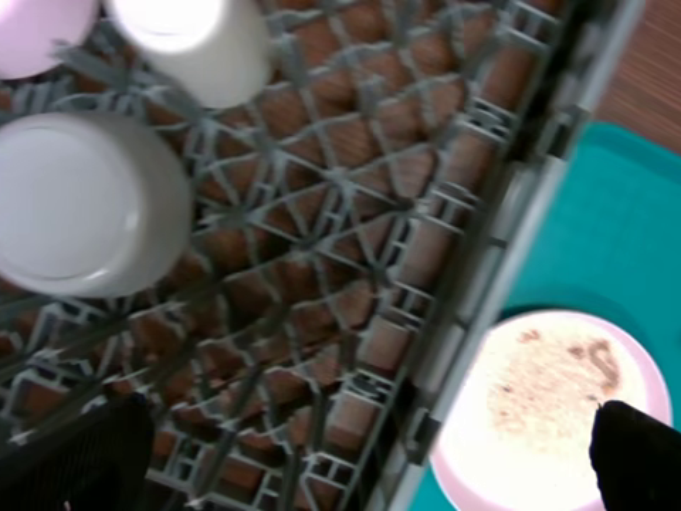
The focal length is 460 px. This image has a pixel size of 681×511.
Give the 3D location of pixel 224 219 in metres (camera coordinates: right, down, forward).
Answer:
(-0.080, -0.025, 0.330)

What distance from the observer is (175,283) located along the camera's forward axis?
34.6 centimetres

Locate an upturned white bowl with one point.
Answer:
(74, 203)

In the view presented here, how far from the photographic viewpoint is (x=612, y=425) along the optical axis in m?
0.085

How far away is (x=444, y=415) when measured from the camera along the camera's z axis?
0.257 meters

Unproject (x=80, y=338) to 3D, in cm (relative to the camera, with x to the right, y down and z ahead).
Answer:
(-16.3, 5.2, 30.1)

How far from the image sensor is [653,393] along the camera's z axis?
339 mm

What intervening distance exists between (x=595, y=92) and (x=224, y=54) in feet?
0.649

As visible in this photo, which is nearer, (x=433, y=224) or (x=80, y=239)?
(x=80, y=239)

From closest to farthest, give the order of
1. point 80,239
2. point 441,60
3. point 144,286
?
point 80,239 < point 144,286 < point 441,60

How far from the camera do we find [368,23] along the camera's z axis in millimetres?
324

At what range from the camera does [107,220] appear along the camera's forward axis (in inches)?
10.07

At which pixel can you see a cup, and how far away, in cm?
(195, 43), 22.8 cm

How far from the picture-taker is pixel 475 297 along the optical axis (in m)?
0.277

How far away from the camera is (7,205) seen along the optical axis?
25.5 centimetres

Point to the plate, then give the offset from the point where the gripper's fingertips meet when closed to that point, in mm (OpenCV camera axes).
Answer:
(551,412), offset (158, 88, 252)

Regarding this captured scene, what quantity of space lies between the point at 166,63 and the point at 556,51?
0.249 metres

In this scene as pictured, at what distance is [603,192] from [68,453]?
36.7cm

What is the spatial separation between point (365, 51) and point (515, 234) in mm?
168

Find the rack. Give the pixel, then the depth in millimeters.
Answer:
(345, 213), 335 millimeters

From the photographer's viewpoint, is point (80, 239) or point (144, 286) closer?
point (80, 239)
